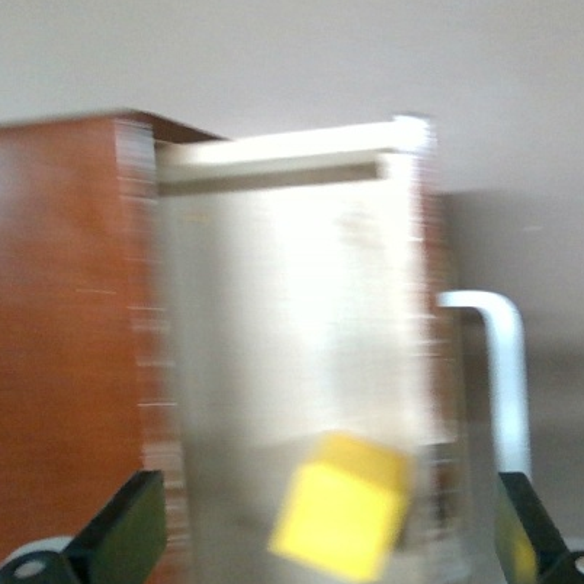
Can you confirm the jaws are lined up with the yellow block to within 2.1 centimetres?
A) No
B) Yes
Answer: A) No
